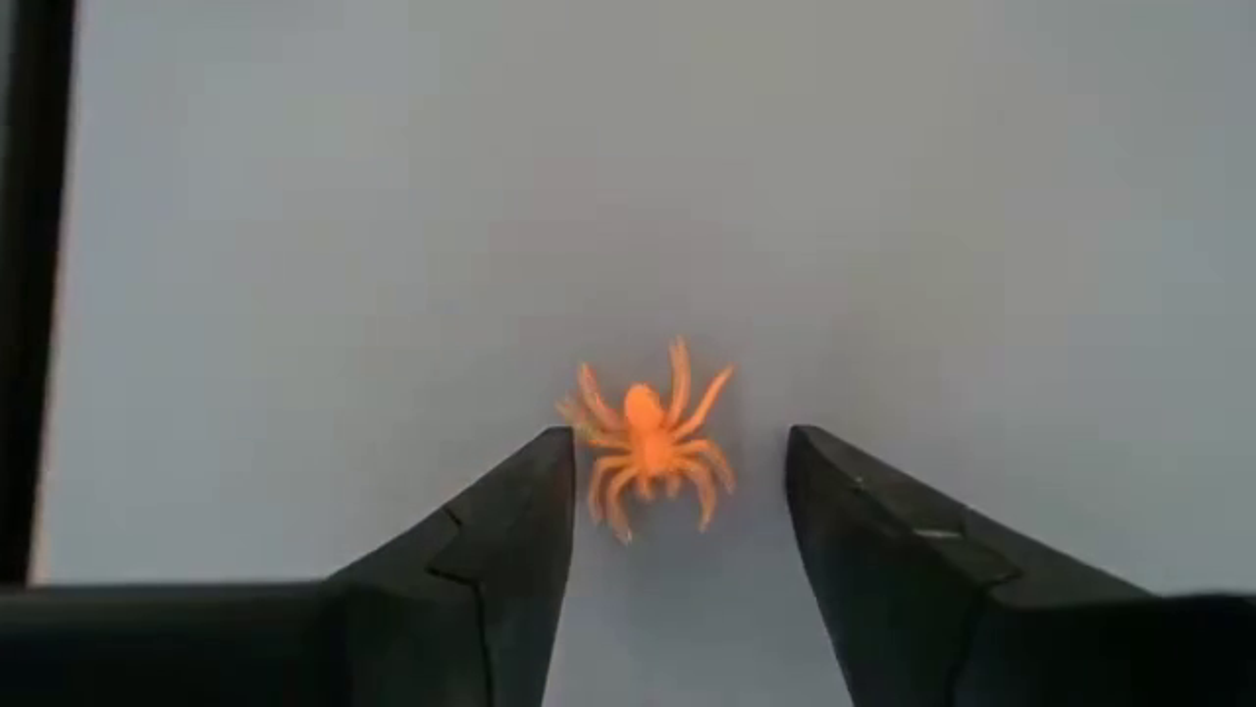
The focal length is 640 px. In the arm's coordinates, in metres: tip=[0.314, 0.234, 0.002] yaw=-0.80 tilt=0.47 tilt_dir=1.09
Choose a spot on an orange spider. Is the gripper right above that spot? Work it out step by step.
Orange spider: pixel (642, 433)
Where the gripper would land: (689, 461)
Error right in the image: about -0.009 m
Error up in the image: about 0.006 m
Image right, in the arm's axes = (cos(yaw), sin(yaw)) = (cos(-0.80), sin(-0.80)) = (0.697, -0.717)
Image up, in the arm's axes = (-sin(yaw), cos(yaw)) = (0.717, 0.697)
Move = error right * image right + error up * image up = -0.009 * (0.697, -0.717) + 0.006 * (0.717, 0.697) = (-0.002, 0.011) m
Goal = tip + move = (0.314, 0.234) + (-0.002, 0.011) = (0.312, 0.245) m
Distance to move = sqrt((-0.002)^2 + 0.011^2) = 0.011 m
Lined up (within 0.02 m)? 0.011 < 0.02, so yes
